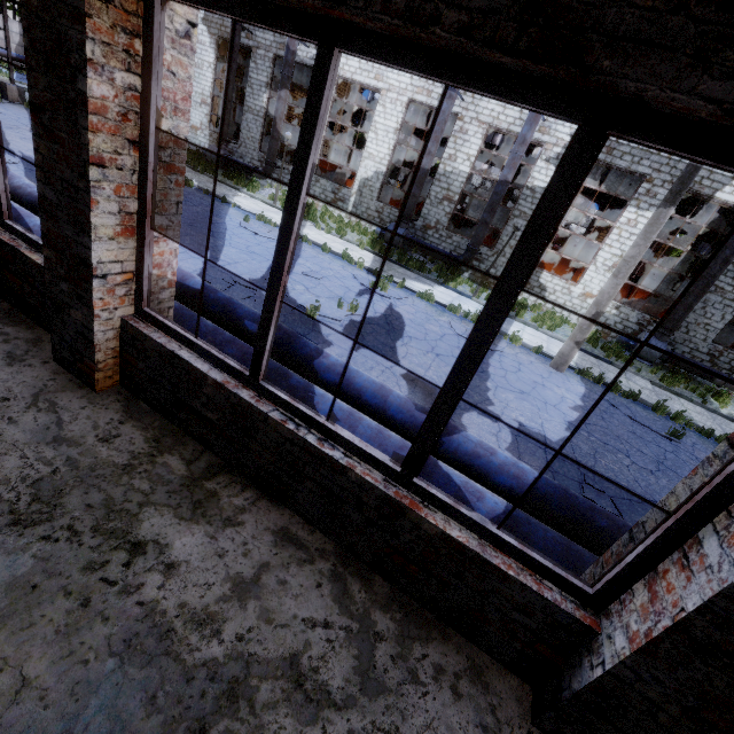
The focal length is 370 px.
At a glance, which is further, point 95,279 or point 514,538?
point 95,279

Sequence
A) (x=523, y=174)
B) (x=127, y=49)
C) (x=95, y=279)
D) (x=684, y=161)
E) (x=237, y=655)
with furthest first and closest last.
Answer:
(x=523, y=174), (x=684, y=161), (x=95, y=279), (x=127, y=49), (x=237, y=655)

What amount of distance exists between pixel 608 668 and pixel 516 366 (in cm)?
967

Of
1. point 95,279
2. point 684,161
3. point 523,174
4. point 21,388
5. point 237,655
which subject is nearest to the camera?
point 237,655

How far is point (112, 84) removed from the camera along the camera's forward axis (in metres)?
2.21

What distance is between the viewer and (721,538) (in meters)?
1.59

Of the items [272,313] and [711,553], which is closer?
[711,553]

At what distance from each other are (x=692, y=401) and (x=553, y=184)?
662 inches

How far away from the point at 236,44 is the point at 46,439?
26.9 metres

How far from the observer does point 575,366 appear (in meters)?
12.2

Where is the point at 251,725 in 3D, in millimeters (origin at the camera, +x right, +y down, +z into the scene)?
(-551, 1714, 1755)

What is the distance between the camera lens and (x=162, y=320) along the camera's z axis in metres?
2.97

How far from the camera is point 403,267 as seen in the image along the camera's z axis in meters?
16.9

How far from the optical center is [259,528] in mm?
2611

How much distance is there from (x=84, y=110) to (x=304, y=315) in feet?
21.4

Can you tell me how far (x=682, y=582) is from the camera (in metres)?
1.66

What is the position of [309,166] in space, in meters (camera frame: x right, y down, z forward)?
(-0.32, -1.10, 2.03)

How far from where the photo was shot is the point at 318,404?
3969 mm

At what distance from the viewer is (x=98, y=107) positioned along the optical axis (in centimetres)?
220

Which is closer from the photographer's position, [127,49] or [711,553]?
[711,553]

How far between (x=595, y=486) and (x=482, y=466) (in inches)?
155

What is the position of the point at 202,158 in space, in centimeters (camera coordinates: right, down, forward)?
(-1067, -1350, 2380)

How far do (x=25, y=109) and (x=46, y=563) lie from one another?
1095 inches
